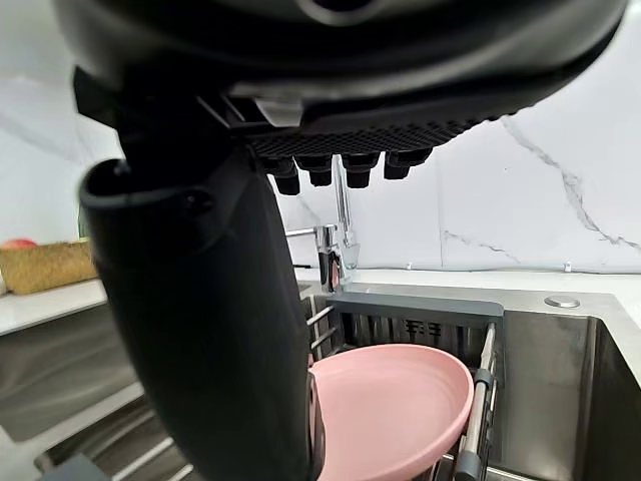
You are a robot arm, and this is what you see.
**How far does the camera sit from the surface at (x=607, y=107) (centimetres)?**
The surface at (x=607, y=107) sits about 35.8 centimetres away.

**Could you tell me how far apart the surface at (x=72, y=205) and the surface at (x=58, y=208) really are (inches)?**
Around 1.4 inches.

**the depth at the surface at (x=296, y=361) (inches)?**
Its depth is about 2.7 inches.

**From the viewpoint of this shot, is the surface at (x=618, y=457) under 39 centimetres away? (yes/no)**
Yes

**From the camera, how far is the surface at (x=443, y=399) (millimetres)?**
Depth: 265 millimetres.

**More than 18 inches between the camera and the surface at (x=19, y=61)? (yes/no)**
Yes

